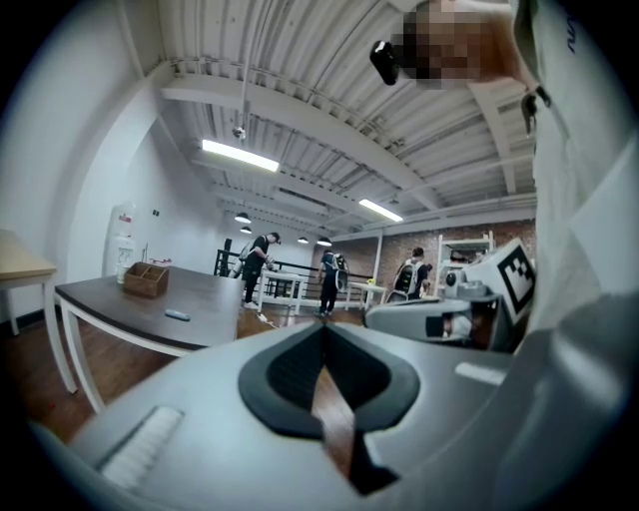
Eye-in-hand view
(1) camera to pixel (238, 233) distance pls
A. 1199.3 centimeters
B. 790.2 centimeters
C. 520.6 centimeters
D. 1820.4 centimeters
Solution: C
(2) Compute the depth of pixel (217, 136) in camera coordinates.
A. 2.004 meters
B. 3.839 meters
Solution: A
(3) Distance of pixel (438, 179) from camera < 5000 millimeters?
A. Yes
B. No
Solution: A
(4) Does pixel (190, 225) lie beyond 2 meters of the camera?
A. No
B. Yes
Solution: B
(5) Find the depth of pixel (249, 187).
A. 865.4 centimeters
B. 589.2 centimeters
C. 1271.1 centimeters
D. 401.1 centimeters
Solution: D
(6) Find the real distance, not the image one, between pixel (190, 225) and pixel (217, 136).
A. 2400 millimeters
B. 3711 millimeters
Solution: A
